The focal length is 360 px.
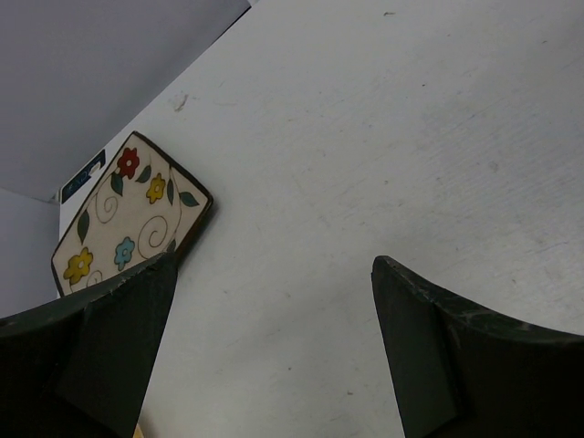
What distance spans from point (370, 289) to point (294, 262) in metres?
0.066

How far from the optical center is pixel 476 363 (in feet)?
0.221

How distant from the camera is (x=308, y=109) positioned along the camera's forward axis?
329 millimetres

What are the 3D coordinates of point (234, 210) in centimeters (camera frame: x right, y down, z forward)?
(-4.7, -1.1, 33.9)

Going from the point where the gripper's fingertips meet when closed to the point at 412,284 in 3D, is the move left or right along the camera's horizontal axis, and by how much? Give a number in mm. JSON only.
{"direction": "right", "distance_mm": 43}

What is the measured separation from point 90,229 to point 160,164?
0.138 m

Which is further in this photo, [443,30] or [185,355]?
[185,355]

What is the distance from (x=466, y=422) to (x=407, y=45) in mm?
295

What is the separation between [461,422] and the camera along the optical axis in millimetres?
76

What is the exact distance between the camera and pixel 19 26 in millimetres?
405

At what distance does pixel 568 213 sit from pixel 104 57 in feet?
1.707

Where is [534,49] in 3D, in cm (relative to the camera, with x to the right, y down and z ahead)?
(16.6, -11.5, 23.5)

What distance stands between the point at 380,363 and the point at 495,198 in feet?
0.409

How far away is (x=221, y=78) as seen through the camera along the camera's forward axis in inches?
16.67

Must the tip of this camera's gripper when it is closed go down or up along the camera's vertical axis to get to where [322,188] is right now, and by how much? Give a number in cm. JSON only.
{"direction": "up", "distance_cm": 4.4}

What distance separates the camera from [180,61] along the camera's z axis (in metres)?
0.507

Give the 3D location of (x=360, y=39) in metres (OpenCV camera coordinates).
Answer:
(0.069, -0.166, 0.323)

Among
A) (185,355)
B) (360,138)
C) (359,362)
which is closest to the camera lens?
(359,362)

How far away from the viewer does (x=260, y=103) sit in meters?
0.369

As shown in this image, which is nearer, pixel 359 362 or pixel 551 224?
pixel 551 224

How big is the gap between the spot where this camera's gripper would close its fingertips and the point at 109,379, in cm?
7.3

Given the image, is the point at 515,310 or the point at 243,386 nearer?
the point at 515,310

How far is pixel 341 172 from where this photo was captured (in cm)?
28.7

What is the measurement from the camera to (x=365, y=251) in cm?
25.5

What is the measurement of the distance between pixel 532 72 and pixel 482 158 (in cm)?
6.5

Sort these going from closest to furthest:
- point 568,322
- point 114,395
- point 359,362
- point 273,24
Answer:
point 114,395 → point 568,322 → point 359,362 → point 273,24

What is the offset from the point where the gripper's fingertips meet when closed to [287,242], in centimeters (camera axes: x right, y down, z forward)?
(0.8, -0.1, 14.4)
